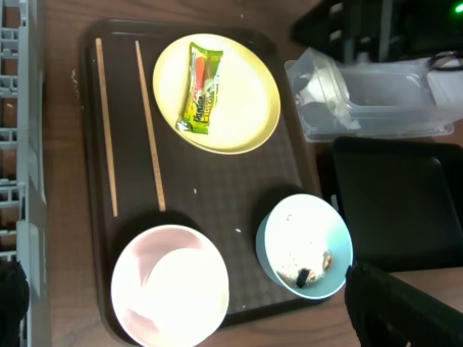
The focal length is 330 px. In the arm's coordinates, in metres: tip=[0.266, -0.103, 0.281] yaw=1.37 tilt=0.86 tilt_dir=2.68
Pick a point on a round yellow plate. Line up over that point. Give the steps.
Round yellow plate: at (246, 112)
Spot straight below the gripper: (104, 286)
Gap right in the picture ≈ 0.175 m
Gap up in the picture ≈ 0.235 m
Picture right, in the arm's axes = (cos(yaw), sin(yaw)) = (cos(1.37), sin(1.37)) = (0.199, 0.980)
Picture up, in the arm's axes = (-sin(yaw), cos(yaw)) = (-0.980, 0.199)
Move = gap right * picture right + gap up * picture up = 0.175 * (0.199, 0.980) + 0.235 * (-0.980, 0.199) = (-0.195, 0.218) m
Target = tip + move = (0.266, -0.103) + (-0.195, 0.218) = (0.071, 0.115) m
Distance to move = sqrt((-0.195)^2 + 0.218^2) = 0.292 m
Lined up before moving (within 0.02 m)? 0.292 >= 0.02, so no
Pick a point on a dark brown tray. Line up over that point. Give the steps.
Dark brown tray: at (223, 188)
Spot straight below the gripper: (104, 286)
Gap right in the picture ≈ 0.139 m
Gap up in the picture ≈ 0.120 m
Picture right, in the arm's axes = (cos(yaw), sin(yaw)) = (cos(1.37), sin(1.37)) = (0.199, 0.980)
Picture up, in the arm's axes = (-sin(yaw), cos(yaw)) = (-0.980, 0.199)
Move = gap right * picture right + gap up * picture up = 0.139 * (0.199, 0.980) + 0.120 * (-0.980, 0.199) = (-0.090, 0.160) m
Target = tip + move = (0.266, -0.103) + (-0.090, 0.160) = (0.176, 0.057) m
Distance to move = sqrt((-0.090)^2 + 0.160^2) = 0.184 m
Lined up before moving (within 0.02 m)? 0.184 >= 0.02, so no
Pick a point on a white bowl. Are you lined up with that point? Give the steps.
White bowl: at (164, 245)
Spot straight below the gripper: (104, 286)
Gap right in the picture ≈ 0.057 m
Gap up in the picture ≈ 0.041 m
Picture right, in the arm's axes = (cos(yaw), sin(yaw)) = (cos(1.37), sin(1.37)) = (0.199, 0.980)
Picture up, in the arm's axes = (-sin(yaw), cos(yaw)) = (-0.980, 0.199)
Move = gap right * picture right + gap up * picture up = 0.057 * (0.199, 0.980) + 0.041 * (-0.980, 0.199) = (-0.029, 0.064) m
Target = tip + move = (0.266, -0.103) + (-0.029, 0.064) = (0.237, -0.039) m
Distance to move = sqrt((-0.029)^2 + 0.064^2) = 0.070 m
Lined up (within 0.02 m)? 0.070 >= 0.02, so no
